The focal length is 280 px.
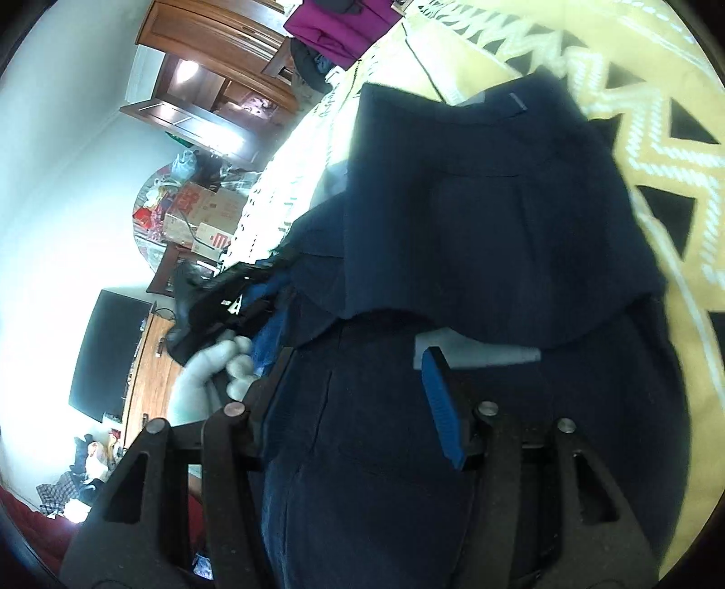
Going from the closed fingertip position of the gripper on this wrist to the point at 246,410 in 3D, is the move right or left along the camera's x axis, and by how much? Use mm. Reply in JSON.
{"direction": "left", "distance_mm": 34}

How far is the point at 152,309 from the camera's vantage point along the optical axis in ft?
4.64

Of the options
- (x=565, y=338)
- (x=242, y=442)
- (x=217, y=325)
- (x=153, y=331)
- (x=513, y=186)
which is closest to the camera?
(x=242, y=442)

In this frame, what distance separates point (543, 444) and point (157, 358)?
1.63 meters

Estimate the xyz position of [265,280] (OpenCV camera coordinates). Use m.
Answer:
(-0.090, -0.005, 0.263)

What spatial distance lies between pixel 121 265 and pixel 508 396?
7.559 feet

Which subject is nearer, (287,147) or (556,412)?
(556,412)

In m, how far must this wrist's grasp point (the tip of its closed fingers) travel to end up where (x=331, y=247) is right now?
0.14

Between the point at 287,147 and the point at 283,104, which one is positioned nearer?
the point at 287,147

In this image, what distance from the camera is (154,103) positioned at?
6.208 feet

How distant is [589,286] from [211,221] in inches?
76.99

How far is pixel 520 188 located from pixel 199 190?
2183 millimetres

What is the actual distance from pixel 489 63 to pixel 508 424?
337mm

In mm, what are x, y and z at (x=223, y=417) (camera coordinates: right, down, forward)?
(-39, 38, 67)

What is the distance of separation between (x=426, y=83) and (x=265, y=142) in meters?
2.56

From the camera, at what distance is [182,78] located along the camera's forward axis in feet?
6.46

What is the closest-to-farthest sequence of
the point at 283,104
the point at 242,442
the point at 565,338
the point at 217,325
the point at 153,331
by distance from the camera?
the point at 242,442 < the point at 565,338 < the point at 217,325 < the point at 153,331 < the point at 283,104

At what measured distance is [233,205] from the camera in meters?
1.82

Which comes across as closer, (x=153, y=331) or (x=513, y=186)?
(x=513, y=186)

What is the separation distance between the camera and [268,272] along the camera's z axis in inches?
10.24

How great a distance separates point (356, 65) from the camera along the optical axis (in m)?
0.84

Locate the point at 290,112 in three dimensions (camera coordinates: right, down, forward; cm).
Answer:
(-52.0, -135.2, 182.4)

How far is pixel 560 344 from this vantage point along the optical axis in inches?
3.59

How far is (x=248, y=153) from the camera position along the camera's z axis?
7.359ft

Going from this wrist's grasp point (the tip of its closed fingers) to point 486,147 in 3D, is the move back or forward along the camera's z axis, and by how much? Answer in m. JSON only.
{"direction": "forward", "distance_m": 0.024}

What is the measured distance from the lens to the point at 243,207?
186.0 centimetres

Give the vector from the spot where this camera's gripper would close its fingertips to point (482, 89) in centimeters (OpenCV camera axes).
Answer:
(12.7, -23.6, 8.0)
